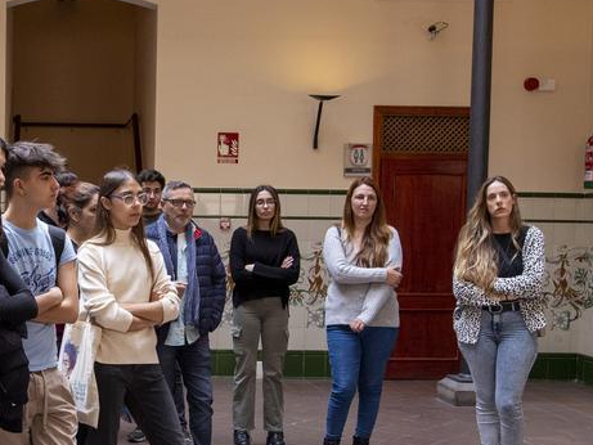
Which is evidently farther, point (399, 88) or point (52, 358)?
point (399, 88)

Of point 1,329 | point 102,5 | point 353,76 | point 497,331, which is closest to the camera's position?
point 1,329

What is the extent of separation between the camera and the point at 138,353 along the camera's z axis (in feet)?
14.9

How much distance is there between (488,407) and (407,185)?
179 inches

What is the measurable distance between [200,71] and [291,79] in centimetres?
89

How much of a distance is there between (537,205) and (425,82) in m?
1.63

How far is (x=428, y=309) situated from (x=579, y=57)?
2.90 meters

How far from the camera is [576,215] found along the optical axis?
10696 mm

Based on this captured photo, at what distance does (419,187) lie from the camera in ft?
34.7

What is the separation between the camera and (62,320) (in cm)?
388

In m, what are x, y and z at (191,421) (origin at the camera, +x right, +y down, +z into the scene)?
(-0.63, 1.18, 6.28)

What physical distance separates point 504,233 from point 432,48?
4657 mm

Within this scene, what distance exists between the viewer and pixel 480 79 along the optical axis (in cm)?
897

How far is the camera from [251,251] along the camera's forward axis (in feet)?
22.9

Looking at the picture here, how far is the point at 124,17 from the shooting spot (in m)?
14.1

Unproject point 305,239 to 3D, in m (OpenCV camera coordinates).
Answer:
(0.08, 0.17, 10.38)

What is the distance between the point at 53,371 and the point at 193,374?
2344mm

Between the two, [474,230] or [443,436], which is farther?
[443,436]

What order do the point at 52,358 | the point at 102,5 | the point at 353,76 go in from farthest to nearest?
the point at 102,5
the point at 353,76
the point at 52,358

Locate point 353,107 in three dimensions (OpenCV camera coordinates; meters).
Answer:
(0.54, -1.12, 10.46)

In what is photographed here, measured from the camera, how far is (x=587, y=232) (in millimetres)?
10623

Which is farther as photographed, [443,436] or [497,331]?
[443,436]

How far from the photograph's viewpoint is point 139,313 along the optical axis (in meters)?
4.52
